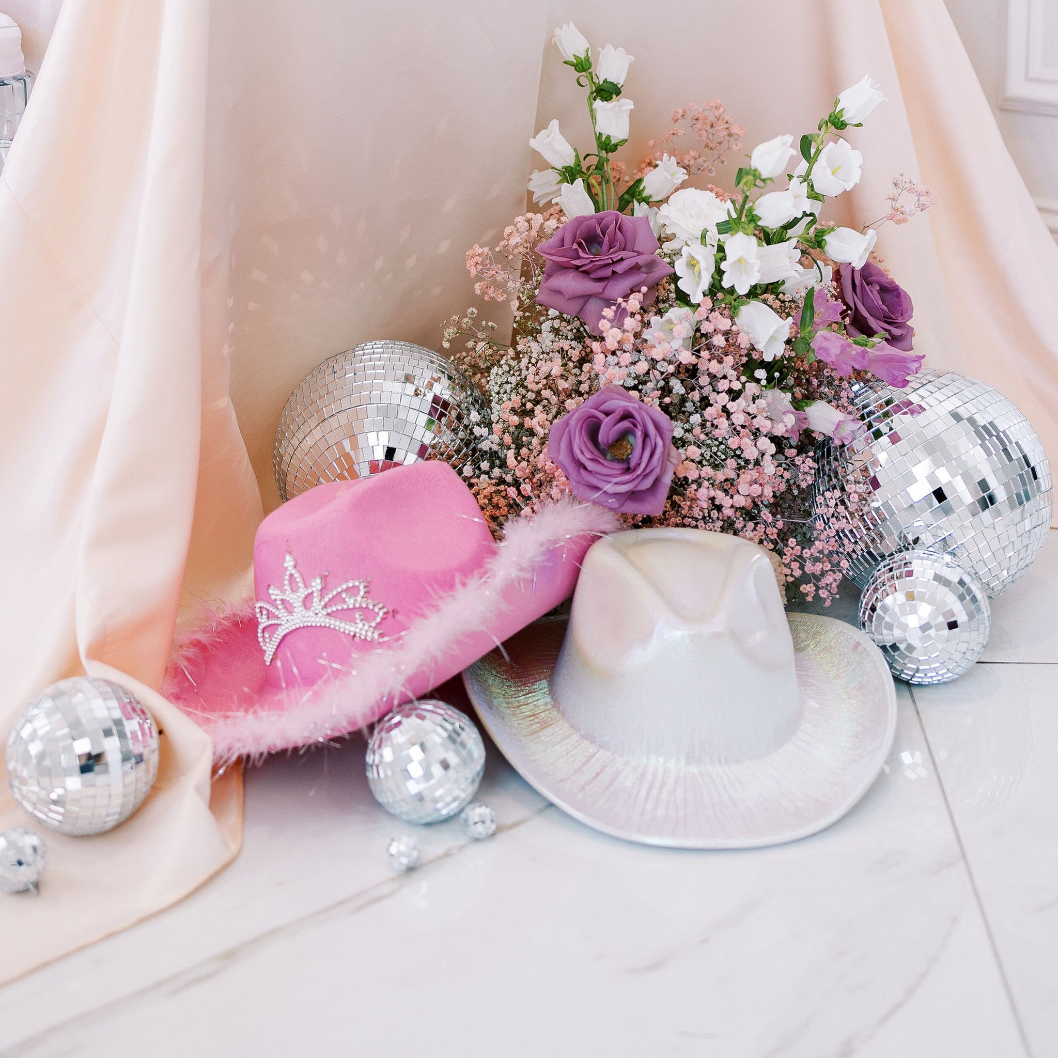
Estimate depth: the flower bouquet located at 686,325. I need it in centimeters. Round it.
Around 129cm.
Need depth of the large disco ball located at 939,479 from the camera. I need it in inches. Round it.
The camera is 51in from the large disco ball located at 939,479.
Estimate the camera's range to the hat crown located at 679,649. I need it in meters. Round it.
Around 1.13m.
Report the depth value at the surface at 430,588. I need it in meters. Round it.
About 1.17m from the camera.
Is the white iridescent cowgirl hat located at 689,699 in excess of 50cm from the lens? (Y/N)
Y
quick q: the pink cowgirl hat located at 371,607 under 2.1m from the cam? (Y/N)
Y
